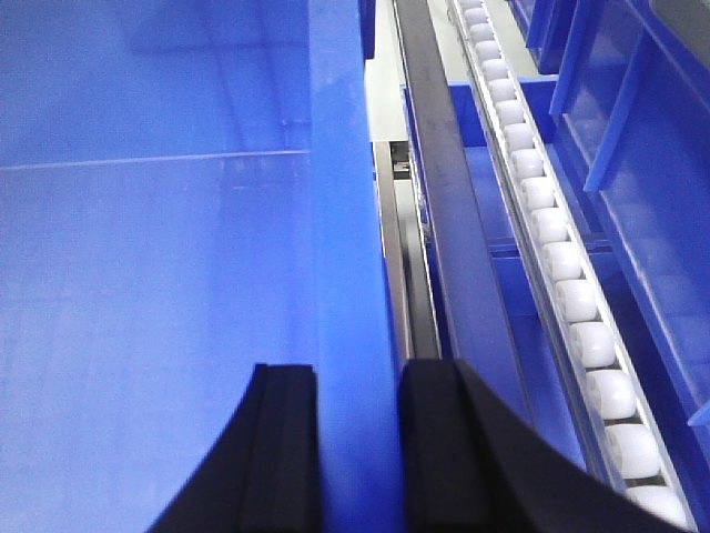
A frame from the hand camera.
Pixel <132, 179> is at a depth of 32.2 centimetres.
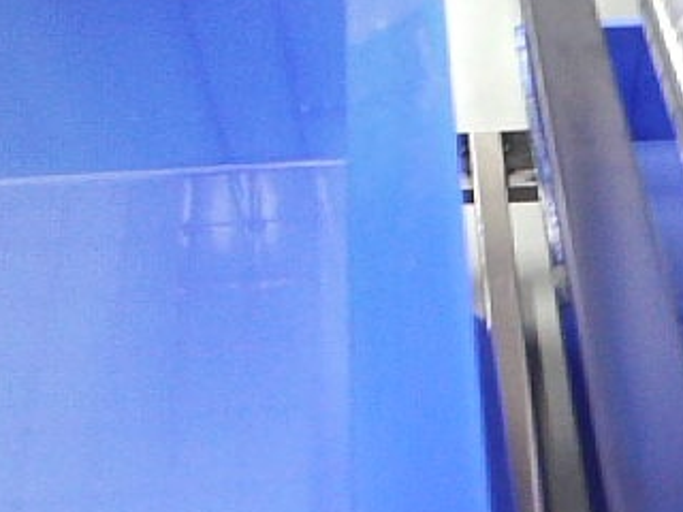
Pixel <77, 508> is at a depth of 28.1 centimetres.
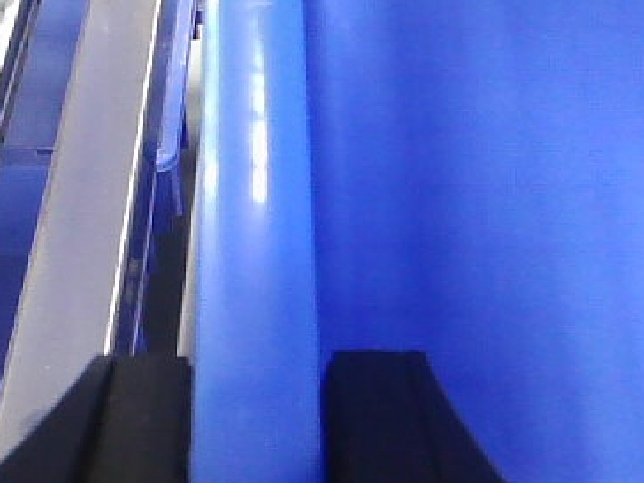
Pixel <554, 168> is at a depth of 31.0 centimetres.
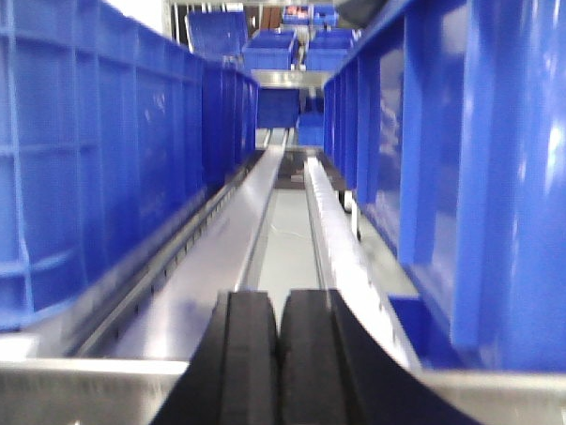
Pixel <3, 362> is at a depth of 19.8 centimetres.
